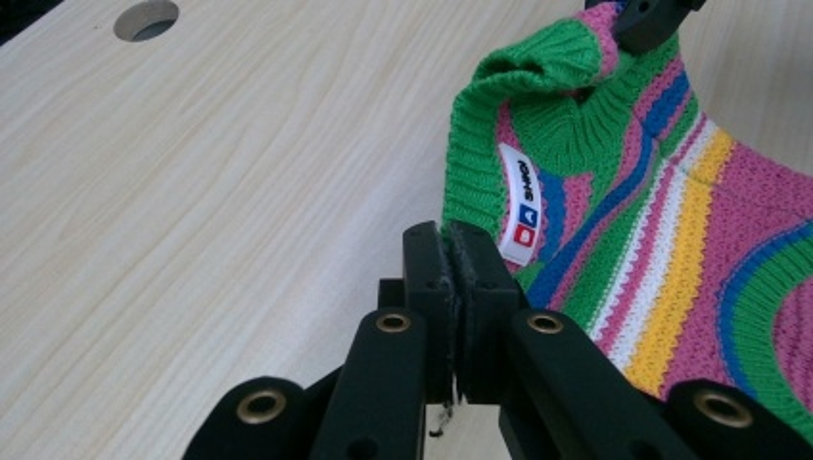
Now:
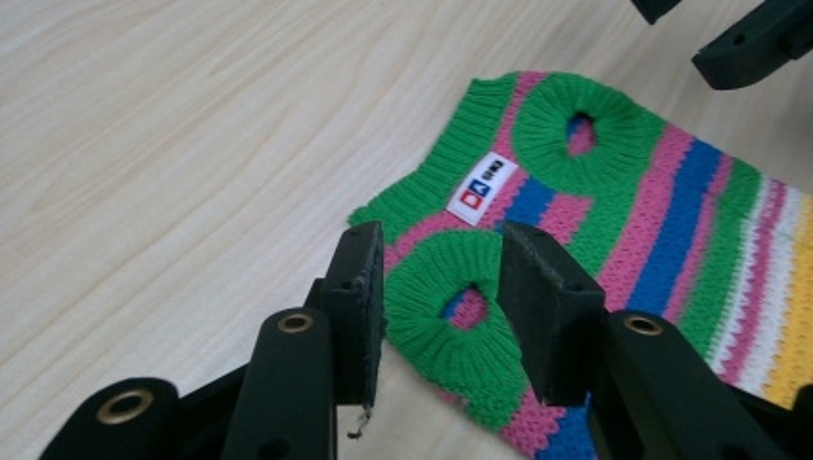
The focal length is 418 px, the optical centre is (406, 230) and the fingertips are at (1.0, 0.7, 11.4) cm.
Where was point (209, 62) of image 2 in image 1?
[179, 103]
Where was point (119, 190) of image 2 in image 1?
[123, 213]
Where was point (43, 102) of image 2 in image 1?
[55, 157]
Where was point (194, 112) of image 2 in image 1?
[172, 144]
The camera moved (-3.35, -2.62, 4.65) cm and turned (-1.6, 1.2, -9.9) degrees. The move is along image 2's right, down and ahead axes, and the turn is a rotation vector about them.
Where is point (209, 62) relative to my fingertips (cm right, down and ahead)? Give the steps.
Same point in image 1: (179, 103)
Lens distortion: small, but there's too little parallax to triangulate reliably
Depth by eye ≈ 21.8 cm
Right of the camera ≈ -10.4 cm
Down from the camera ≈ -8.9 cm
Offset = (right, down, depth) − fingertips = (-10.4, -8.9, 21.8) − (1.0, 0.7, 11.4) = (-11.4, -9.6, 10.4) cm
Between the fingers? no
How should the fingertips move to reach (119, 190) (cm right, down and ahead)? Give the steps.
Same point in image 1: (123, 213)
Lens distortion: small
With the camera's turn undone = (123, 213) rotated by (1.6, -1.2, 9.9) degrees = (117, 151)
Disparity in y = 151 − 190 = -39 px
Pixels from centre = 151 − 230 = -79 px
Depth = (focal length × move down − pixels from centre × move ahead) ÷ disparity = (418 × (-2.62) − (-79) × 4.65) ÷ (-39) = (-1095.16 − (-367.35)) ÷ (-39) = -727.81 ÷ (-39) = 18.7 cm
Right of the camera ≈ -13.0 cm
Down from the camera ≈ -1.8 cm
Offset = (right, down, depth) − fingertips = (-13.0, -1.8, 18.7) − (1.0, 0.7, 11.4) = (-14.0, -2.5, 7.3) cm
Between the fingers? no
